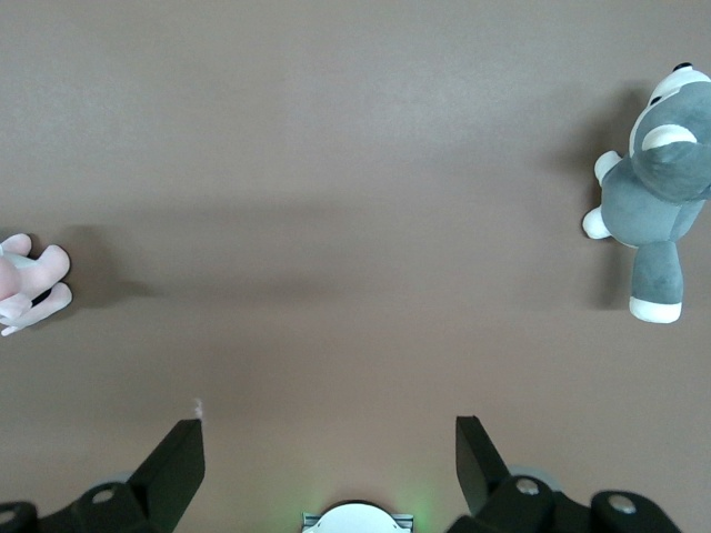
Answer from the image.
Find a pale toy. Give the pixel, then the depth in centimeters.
(28, 280), 53.9 cm
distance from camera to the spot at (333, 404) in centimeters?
About 65.2 cm
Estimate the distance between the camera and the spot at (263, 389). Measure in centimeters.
About 64.9 cm
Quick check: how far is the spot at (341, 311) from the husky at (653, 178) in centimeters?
About 40.1 cm
